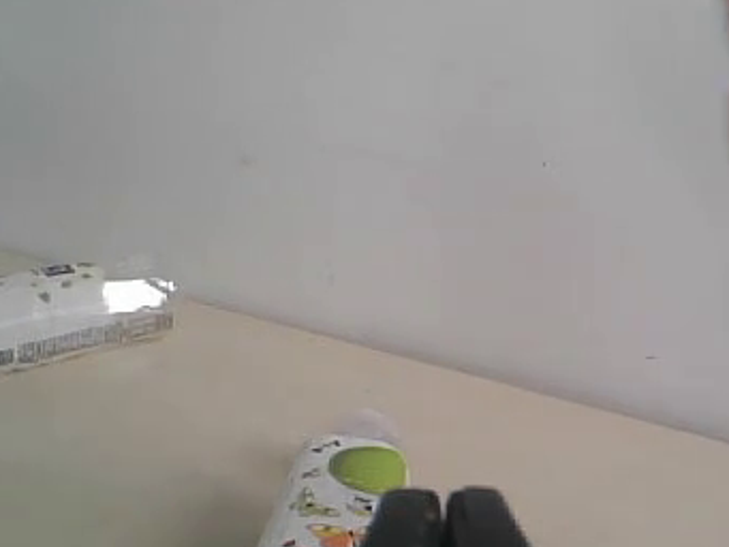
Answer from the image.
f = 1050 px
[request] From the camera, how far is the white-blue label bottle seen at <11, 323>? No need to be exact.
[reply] around 0.71 m
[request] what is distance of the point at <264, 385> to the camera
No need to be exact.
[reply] around 0.72 m
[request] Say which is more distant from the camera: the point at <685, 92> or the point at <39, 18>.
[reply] the point at <39, 18>
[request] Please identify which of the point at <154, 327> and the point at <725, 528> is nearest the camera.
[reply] the point at <725, 528>
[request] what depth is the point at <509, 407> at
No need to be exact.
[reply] around 0.71 m
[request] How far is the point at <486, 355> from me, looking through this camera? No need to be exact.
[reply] around 0.76 m
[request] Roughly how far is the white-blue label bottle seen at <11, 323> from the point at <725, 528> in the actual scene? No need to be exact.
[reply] around 0.46 m
